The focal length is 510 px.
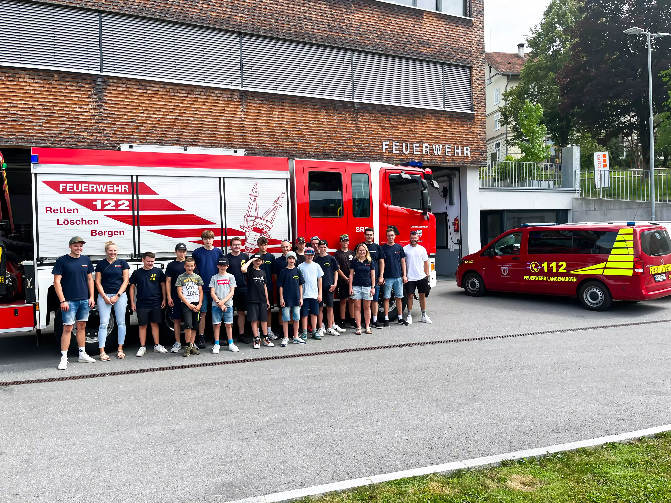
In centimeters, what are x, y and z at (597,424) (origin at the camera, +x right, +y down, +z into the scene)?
(228, 151, 442)

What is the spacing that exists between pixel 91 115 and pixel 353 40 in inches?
318

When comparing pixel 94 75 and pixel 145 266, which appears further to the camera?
pixel 94 75

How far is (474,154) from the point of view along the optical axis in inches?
703

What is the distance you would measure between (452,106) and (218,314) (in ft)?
42.2

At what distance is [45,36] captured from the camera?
40.1ft

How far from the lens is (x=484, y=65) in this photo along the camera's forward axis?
60.8ft

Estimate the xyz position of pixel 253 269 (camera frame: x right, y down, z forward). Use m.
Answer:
(-1.29, 0.28, 7.96)

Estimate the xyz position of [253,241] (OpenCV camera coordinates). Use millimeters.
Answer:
(-1416, -166, 8726)

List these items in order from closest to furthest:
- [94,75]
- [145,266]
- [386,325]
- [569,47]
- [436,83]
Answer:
[145,266] → [386,325] → [94,75] → [436,83] → [569,47]

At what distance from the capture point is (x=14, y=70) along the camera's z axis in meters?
11.9

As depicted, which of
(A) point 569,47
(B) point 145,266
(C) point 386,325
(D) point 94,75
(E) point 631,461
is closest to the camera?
(E) point 631,461

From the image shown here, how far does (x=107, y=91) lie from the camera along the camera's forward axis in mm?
12757

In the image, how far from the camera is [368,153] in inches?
633

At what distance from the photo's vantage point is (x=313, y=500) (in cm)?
318

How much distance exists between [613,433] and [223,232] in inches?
246

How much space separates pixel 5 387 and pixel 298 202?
16.9 feet

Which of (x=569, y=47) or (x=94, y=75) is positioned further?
(x=569, y=47)

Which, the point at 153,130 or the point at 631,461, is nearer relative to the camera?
the point at 631,461

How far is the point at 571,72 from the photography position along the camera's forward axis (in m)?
31.1

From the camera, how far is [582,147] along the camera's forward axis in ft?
112

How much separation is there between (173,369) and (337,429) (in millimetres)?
3270

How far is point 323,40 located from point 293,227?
337 inches
